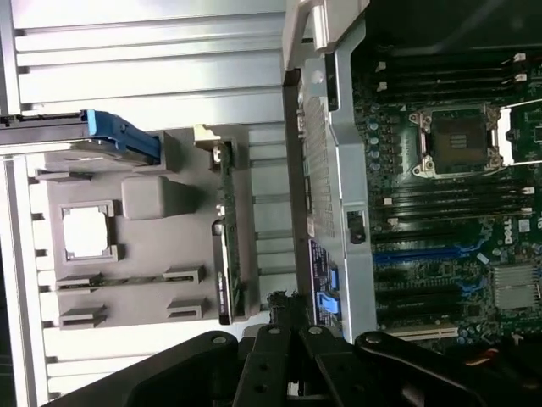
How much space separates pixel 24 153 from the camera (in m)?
0.212

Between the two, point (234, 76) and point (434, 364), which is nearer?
point (434, 364)

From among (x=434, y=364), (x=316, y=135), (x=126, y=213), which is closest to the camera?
(x=434, y=364)

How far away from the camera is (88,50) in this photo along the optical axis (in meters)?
0.358

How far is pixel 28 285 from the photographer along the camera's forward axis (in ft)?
1.199

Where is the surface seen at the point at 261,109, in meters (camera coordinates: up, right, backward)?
(0.106, -0.010, -0.360)

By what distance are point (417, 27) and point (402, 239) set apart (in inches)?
7.97

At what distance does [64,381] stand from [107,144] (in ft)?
0.986

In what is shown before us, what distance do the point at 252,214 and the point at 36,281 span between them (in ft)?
0.822

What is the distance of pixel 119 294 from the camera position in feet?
1.169

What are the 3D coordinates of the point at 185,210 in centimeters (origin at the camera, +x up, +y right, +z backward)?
(-0.3, -8.3, -32.8)

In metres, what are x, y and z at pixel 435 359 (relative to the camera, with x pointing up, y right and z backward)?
(-0.042, 0.046, -0.091)

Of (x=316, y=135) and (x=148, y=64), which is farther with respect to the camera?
(x=148, y=64)

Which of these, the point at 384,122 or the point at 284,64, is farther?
the point at 384,122

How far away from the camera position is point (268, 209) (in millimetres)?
364

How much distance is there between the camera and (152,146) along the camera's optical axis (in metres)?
0.302

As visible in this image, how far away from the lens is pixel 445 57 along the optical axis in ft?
1.140

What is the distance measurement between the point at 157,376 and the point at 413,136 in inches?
13.44

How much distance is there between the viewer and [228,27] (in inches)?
14.04

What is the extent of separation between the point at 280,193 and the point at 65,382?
12.57 inches

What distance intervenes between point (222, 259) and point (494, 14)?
1.020 feet

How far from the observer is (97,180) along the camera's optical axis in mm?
353

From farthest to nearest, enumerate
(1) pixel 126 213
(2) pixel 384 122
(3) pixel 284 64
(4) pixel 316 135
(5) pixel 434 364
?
1. (2) pixel 384 122
2. (3) pixel 284 64
3. (4) pixel 316 135
4. (1) pixel 126 213
5. (5) pixel 434 364
